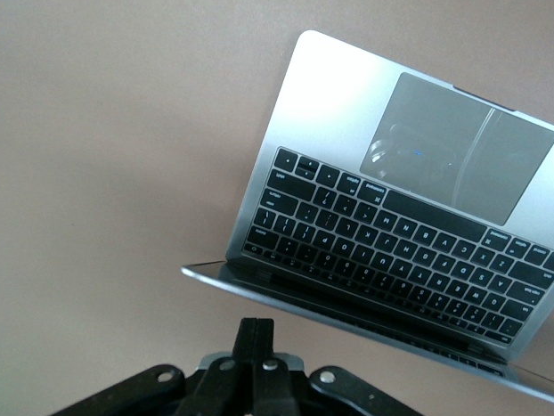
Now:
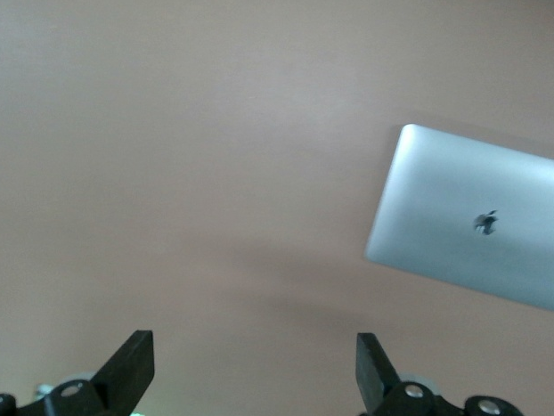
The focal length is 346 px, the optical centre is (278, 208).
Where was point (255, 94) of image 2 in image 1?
out of view
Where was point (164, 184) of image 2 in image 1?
out of view
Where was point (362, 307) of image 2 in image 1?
[222, 327]
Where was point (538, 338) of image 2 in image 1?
[472, 389]
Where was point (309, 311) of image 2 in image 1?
[144, 324]
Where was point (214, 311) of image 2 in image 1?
[5, 311]
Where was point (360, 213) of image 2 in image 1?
[220, 186]
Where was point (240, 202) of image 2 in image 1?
[25, 150]
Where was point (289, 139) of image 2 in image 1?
[97, 43]
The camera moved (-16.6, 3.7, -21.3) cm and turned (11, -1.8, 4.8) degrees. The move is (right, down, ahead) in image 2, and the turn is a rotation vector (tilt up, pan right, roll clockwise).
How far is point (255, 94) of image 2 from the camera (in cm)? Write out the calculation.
Same point in image 1: out of view, so can't triangulate
Estimated depth ≈ 51.4 cm
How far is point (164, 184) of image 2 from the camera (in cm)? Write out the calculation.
Same point in image 1: out of view, so can't triangulate
Estimated depth ≈ 54.2 cm
